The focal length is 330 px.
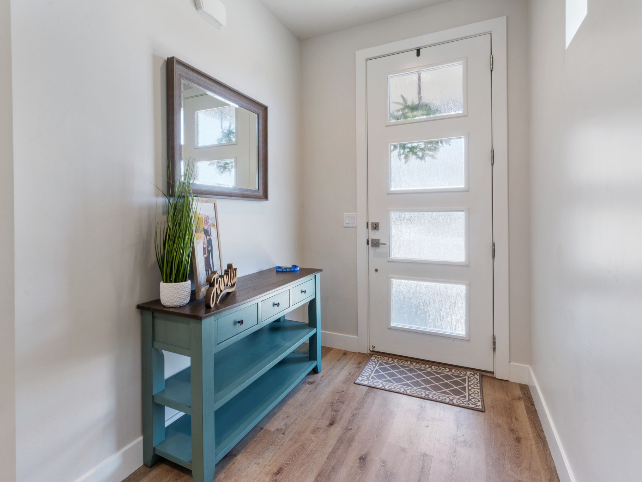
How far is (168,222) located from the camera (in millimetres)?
1428

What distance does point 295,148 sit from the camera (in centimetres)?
274

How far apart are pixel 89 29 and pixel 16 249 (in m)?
0.86

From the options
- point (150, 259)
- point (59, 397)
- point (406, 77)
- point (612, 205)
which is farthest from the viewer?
point (406, 77)

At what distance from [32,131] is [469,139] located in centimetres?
232

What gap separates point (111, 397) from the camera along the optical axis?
1.34 meters

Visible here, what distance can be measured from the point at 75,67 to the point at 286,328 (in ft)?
5.71

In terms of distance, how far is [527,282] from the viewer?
85.6 inches

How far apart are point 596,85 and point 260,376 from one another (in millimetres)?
1901

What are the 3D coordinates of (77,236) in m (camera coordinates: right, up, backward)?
(-0.90, 0.02, -1.21)

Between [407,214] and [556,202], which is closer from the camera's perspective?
[556,202]

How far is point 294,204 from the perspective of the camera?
8.99 ft

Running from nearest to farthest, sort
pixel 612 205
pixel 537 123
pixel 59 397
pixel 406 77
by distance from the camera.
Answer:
pixel 612 205 < pixel 59 397 < pixel 537 123 < pixel 406 77

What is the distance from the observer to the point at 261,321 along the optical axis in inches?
67.4

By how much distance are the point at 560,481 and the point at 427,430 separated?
548 millimetres

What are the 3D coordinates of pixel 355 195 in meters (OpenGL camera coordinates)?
(0.27, 0.35, -2.64)

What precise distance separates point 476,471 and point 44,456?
5.41ft

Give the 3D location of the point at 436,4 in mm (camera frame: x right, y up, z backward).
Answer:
(804, 1653, -2360)

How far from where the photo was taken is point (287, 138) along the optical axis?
2.64 meters

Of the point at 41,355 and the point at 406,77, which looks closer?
the point at 41,355

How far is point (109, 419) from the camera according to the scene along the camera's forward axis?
1.33 m

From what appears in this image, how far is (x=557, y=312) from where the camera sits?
149 centimetres

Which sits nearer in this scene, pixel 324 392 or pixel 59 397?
pixel 59 397
